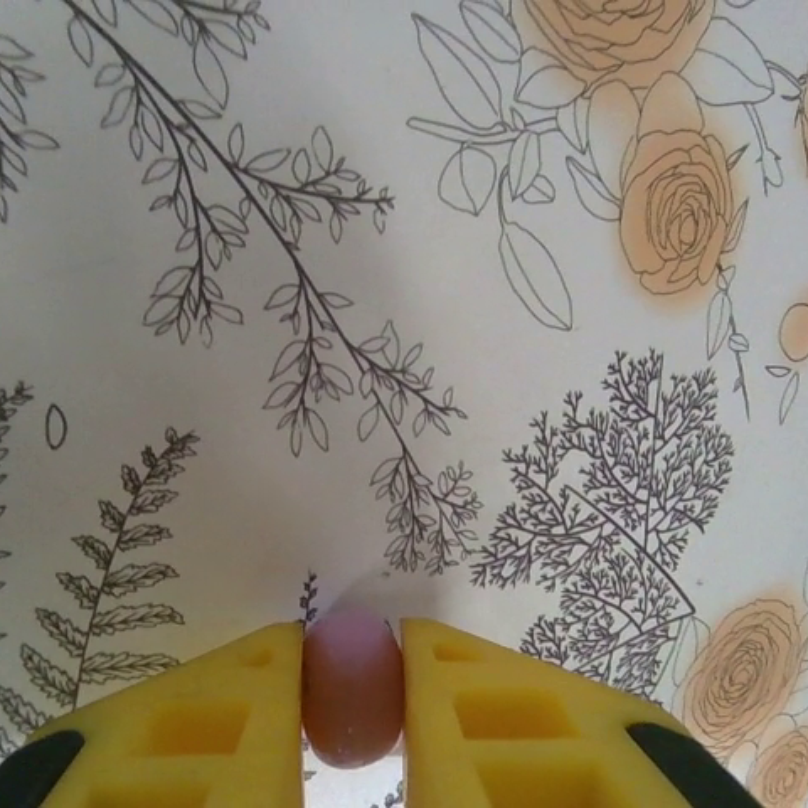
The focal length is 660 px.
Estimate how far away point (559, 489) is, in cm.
11.1
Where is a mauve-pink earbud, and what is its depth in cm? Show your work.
Pixel: (350, 691)
Opposite edges: (352, 610), (352, 766)
Size in pixels = 766 − 610 = 156 px
True size ≈ 2.1 cm
Depth = focal length × true size / size in pixels = 660 × 2.1 / 156 = 8.9 cm
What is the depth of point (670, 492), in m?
0.123
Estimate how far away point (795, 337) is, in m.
0.128
